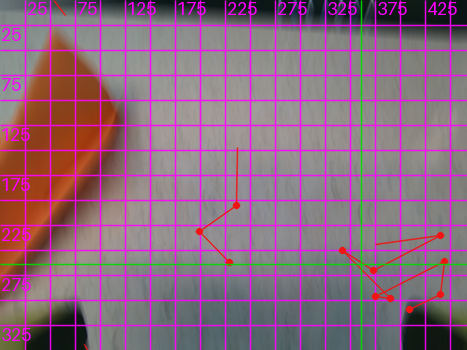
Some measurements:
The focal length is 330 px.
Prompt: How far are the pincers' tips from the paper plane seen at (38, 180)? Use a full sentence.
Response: The gap between the jaw tips and the paper plane seen at (38, 180) is about 156 millimetres.

